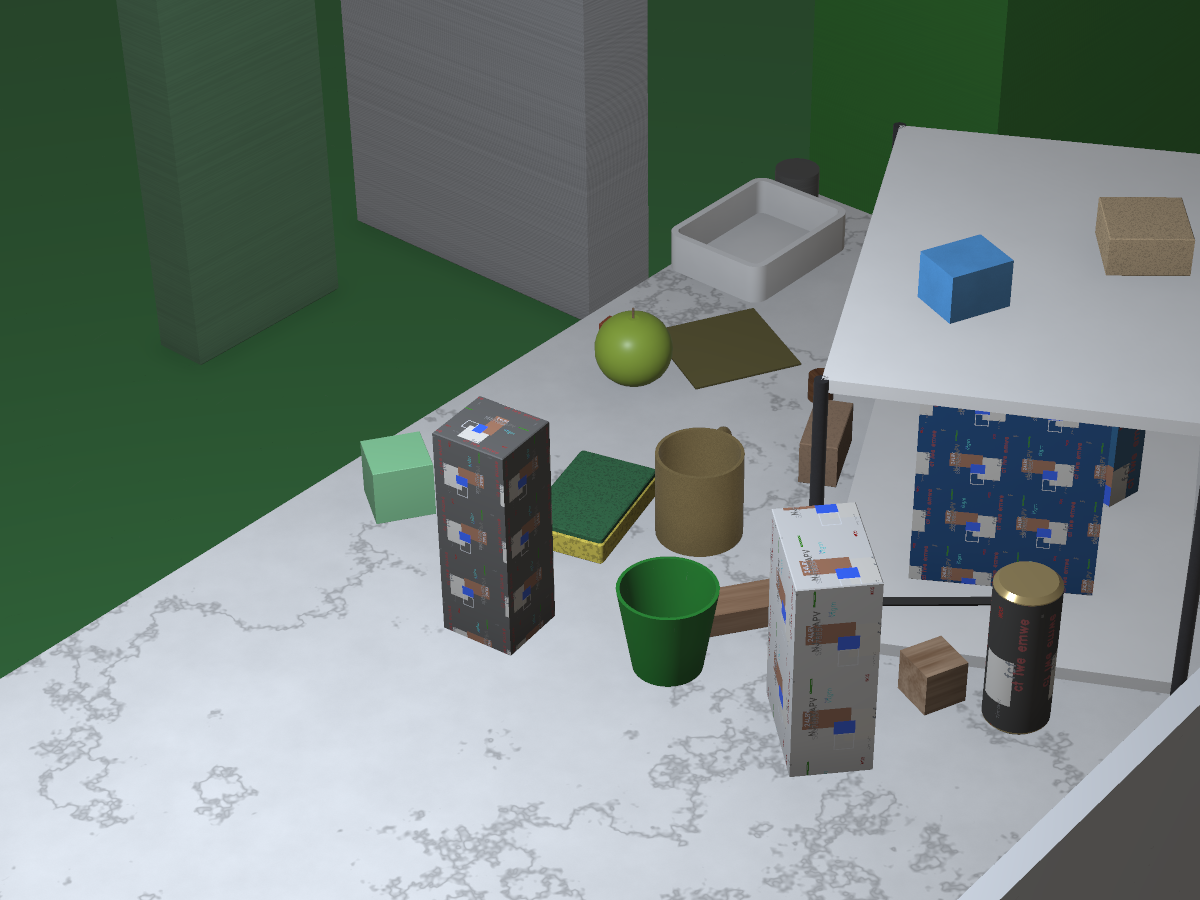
How far back from the lens is the box near (495, 524), in centimetres? A rough figure will do. Leave out the unit.
203
The pencil near (936, 601) or the tile near (728, 348), farther from camera?
tile
At what distance from the camera does the tray near (758, 239) appear, in centimetres? A rough figure will do. Leave out the unit.
263
What's the camera depth reading for the point at (859, 580), in centimetres? A rough figure will do. Leave out the unit.
188
Does the point at (1173, 713) lie farther from the camera than the point at (890, 573)?
Nope
How far apart, point to point, are the box near (495, 524) and the tile near (728, 348), in centimetres? A rough figure will do. Leave out the unit.
51
What's the depth to the point at (527, 557), in centimetres? A rough figure will do. Leave out the unit.
207
